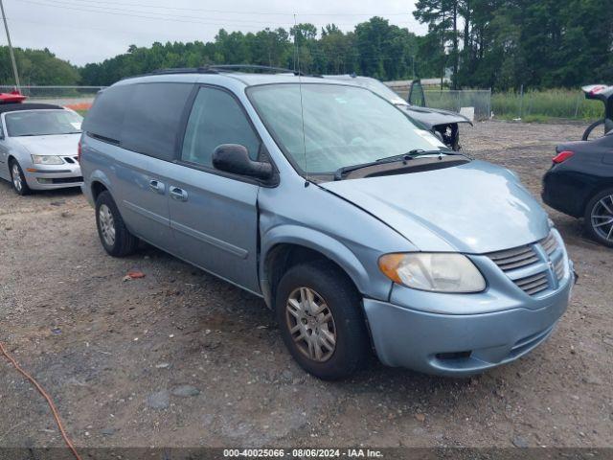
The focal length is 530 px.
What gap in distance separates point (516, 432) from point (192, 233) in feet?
8.67

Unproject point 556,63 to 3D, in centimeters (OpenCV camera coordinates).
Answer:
(2240, -1492, 4750)

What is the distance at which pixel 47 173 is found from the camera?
9.16m

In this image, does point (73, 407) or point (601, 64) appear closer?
point (73, 407)

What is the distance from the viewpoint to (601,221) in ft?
19.0

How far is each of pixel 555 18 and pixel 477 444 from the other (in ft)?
178

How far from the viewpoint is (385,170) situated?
341 cm

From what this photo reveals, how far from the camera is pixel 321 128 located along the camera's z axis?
147 inches

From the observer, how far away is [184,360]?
11.9 feet

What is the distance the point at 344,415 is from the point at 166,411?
104 cm

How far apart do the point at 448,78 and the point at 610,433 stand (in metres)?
64.5

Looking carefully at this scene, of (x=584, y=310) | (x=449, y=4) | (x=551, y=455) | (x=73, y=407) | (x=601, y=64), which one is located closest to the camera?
(x=551, y=455)

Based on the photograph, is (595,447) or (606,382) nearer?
(595,447)

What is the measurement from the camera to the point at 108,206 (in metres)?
5.53

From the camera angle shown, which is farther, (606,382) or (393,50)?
(393,50)

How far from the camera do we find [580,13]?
4394 cm

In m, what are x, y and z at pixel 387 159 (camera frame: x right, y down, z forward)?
(0.55, -0.48, 3.62)

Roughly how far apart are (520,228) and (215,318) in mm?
2413

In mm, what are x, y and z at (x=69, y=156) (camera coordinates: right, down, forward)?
(-4172, -1289, 9312)

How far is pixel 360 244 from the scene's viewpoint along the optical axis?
9.32 ft

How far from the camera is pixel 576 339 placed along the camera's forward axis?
3.74m

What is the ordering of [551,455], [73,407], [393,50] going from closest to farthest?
[551,455] → [73,407] → [393,50]

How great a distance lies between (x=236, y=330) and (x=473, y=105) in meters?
28.1
